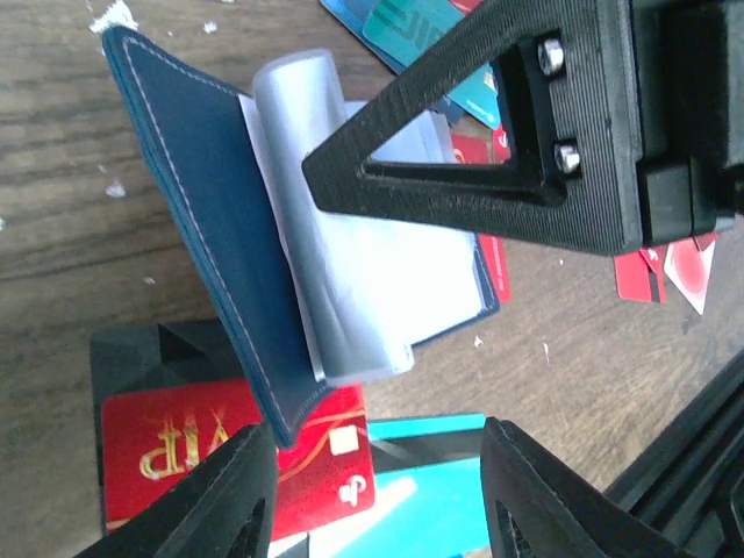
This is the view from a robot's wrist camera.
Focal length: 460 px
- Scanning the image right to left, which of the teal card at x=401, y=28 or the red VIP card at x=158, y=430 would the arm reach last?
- The red VIP card
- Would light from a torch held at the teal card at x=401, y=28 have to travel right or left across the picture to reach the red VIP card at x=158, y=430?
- Left
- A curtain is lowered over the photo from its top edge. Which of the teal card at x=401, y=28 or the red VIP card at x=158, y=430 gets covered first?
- The teal card
